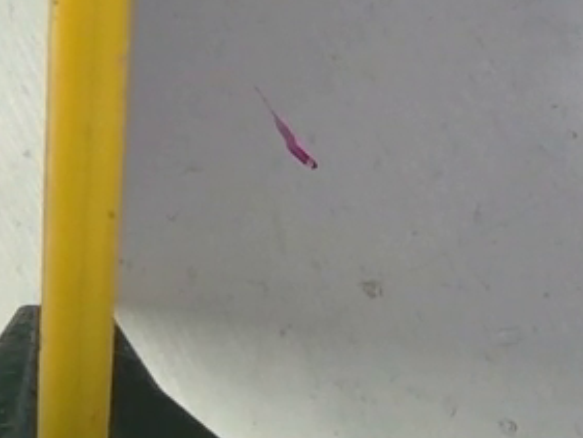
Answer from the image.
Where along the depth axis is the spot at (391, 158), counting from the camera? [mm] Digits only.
222
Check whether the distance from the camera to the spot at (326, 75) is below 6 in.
Nope
